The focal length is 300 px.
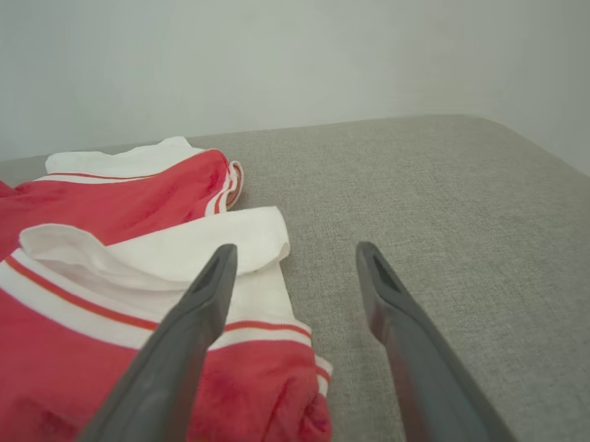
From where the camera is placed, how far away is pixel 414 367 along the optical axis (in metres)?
0.064

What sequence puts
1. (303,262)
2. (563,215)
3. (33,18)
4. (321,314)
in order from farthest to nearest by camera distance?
(33,18) > (563,215) > (303,262) > (321,314)

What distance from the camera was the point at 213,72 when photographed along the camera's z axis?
483 millimetres

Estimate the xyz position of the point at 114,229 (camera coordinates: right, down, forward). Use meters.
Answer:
(-0.117, 0.006, 0.199)

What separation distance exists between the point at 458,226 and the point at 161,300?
18.6 centimetres

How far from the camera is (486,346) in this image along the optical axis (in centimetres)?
13.1

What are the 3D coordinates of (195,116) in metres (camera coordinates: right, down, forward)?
(-0.163, -0.171, 0.515)

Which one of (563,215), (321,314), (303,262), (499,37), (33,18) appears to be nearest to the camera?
(321,314)

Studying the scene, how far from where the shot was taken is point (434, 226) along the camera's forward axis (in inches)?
7.80

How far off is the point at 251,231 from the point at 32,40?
1.668ft

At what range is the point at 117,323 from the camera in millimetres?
140

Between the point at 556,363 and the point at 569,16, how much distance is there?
62.9cm

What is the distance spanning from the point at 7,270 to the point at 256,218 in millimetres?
125

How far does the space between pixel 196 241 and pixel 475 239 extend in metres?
0.171

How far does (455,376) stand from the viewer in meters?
0.059

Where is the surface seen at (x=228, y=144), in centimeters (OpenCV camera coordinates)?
(-7.1, -8.2, 33.4)

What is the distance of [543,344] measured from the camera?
0.425 ft

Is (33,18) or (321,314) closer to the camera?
(321,314)

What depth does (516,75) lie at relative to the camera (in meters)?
0.520

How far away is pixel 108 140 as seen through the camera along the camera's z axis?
0.521 meters

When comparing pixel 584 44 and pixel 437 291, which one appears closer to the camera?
pixel 437 291

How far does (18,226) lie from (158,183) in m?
0.095

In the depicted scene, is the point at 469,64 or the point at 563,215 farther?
the point at 469,64
